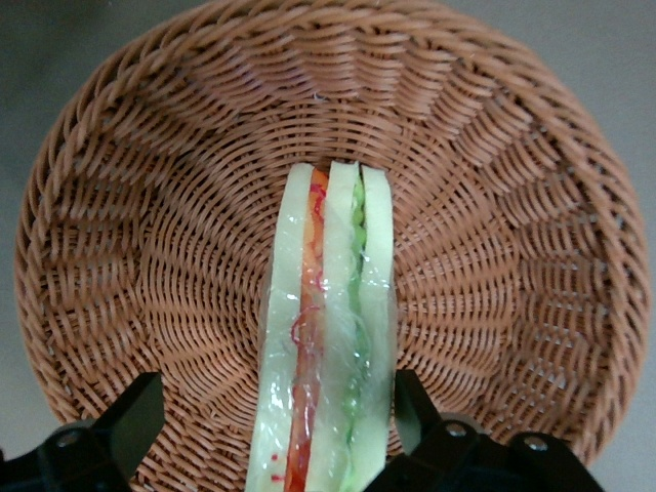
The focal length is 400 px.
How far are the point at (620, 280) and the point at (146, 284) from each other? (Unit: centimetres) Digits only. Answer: 23.9
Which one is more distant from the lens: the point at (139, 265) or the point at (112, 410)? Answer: point at (139, 265)
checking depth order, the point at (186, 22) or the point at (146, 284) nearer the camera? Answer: point at (186, 22)
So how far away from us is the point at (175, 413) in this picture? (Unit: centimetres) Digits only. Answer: 24.4
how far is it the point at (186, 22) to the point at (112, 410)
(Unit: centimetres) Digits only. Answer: 14.5
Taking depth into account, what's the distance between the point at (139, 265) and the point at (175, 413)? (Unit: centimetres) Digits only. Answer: 9.4
